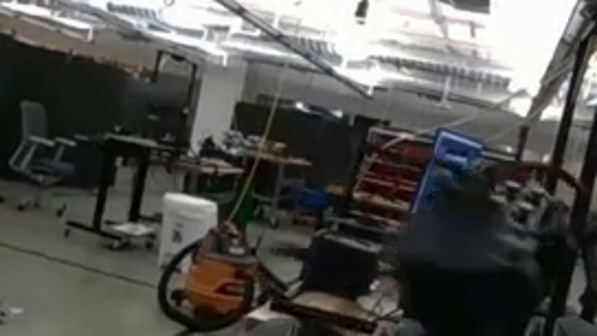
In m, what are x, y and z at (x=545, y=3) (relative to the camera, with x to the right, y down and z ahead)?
(1.955, -1.298, 5.559)

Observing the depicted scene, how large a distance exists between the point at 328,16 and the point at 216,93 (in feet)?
3.701

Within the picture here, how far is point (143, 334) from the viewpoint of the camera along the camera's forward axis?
4.287 m

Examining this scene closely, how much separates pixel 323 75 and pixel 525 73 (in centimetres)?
163.9

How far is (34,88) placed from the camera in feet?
20.436

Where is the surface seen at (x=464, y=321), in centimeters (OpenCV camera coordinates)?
(10.1, 9.3, 42.0)

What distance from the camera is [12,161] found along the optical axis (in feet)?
19.855

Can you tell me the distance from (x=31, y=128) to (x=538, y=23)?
13.830 feet

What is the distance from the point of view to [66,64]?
6229mm

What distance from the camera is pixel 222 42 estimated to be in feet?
20.041

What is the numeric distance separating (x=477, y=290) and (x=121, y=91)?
19.605ft

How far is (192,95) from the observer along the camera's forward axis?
612.1 centimetres

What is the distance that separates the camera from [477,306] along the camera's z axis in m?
0.425

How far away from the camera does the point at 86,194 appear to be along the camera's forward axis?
625.0 centimetres

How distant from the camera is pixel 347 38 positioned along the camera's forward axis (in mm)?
5907

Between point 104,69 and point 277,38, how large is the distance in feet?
4.827

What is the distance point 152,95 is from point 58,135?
84.4 cm

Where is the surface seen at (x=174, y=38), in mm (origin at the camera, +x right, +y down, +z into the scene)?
(-1011, -1064, 6153)
